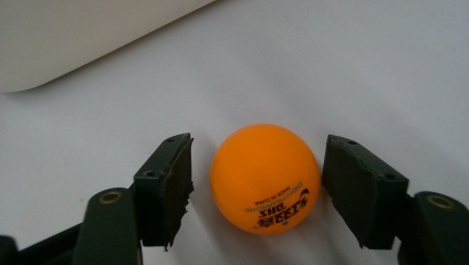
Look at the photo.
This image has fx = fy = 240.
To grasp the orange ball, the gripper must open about 3.7 centimetres.
